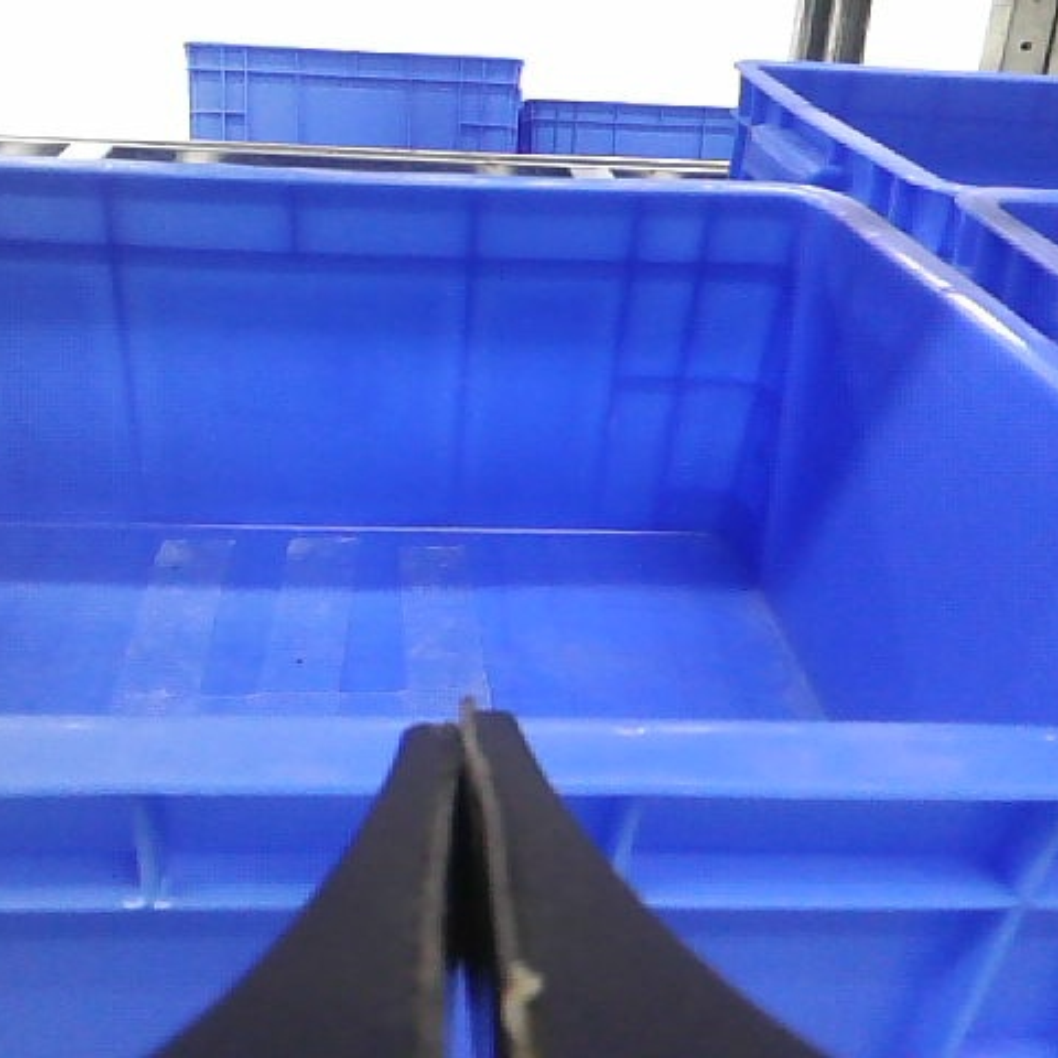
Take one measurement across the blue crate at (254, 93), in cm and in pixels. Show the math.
Actual size ≈ 42.6 cm
Edges: (190, 90), (518, 105)
Apparent size = √((518 - 190)² + (105 - 90)²) = 328 px
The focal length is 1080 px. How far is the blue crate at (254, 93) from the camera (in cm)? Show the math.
Distance = focal length · actual size / apparent size = 1080 · 42.6 / 328 = 140.3 cm
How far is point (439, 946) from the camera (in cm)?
7.4
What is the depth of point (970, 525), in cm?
31.0
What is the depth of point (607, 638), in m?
0.435
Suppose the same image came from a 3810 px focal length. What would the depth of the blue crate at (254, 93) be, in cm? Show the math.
Distance = focal length · actual size / apparent size = 3810 · 42.6 / 328 = 494.8 cm
